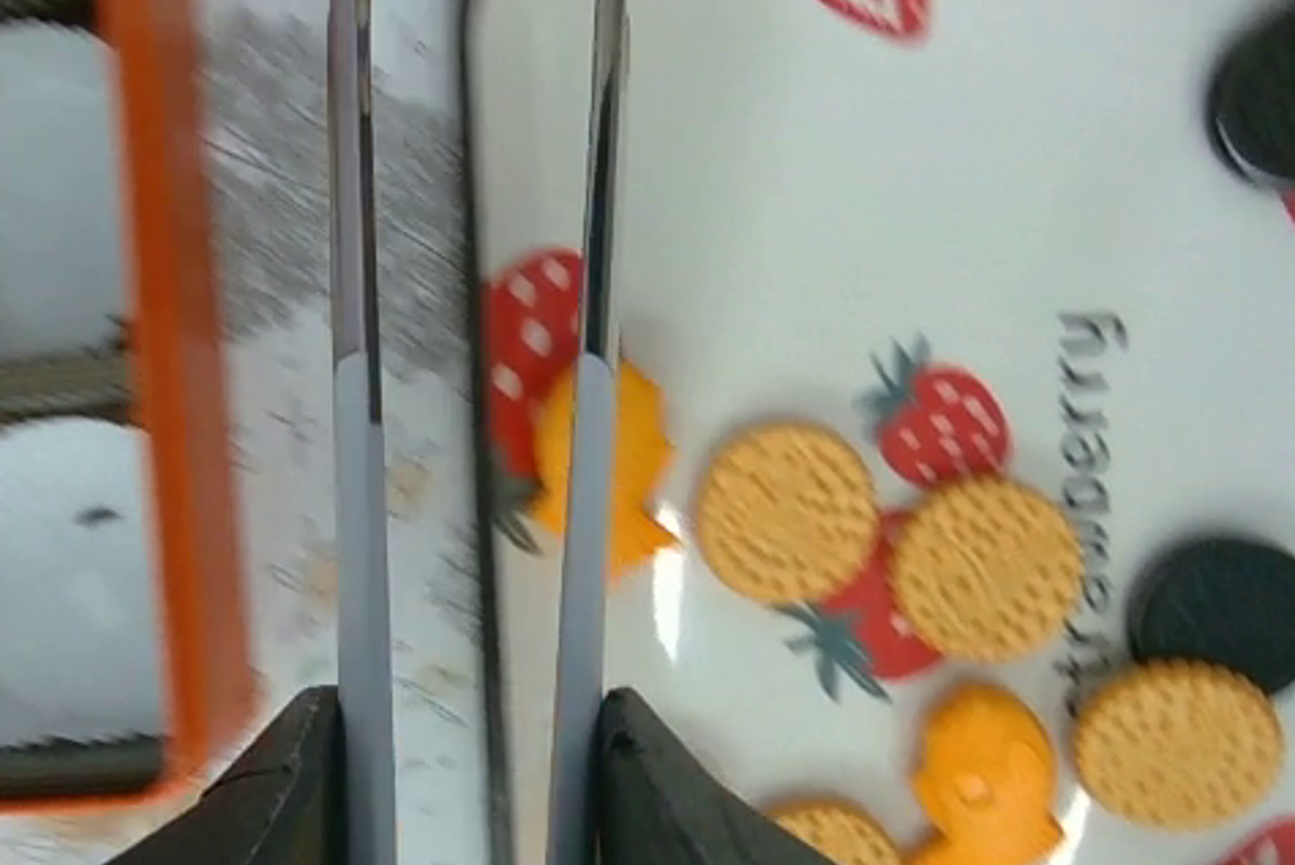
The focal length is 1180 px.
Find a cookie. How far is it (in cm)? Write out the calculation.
Location: (985, 568)
Opposite edges: (890, 568), (1080, 568)
Size in pixels = 1080 - 890 = 190 px
True size ≈ 4.9 cm
Depth = focal length × true size / size in pixels = 1180 × 4.9 / 190 = 30.4 cm
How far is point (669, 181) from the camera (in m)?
0.32
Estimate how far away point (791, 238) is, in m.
0.32
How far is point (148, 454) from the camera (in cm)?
28.2
